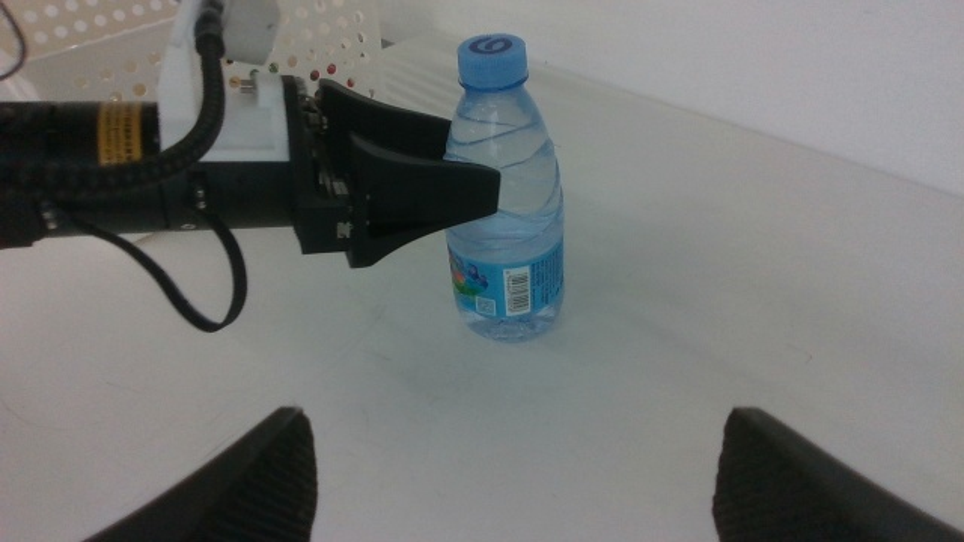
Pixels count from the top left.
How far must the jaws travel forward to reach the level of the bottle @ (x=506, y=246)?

8.6 in

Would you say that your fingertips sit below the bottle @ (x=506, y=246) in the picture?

Yep

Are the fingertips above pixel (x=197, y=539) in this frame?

Yep

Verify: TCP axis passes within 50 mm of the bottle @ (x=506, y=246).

Yep

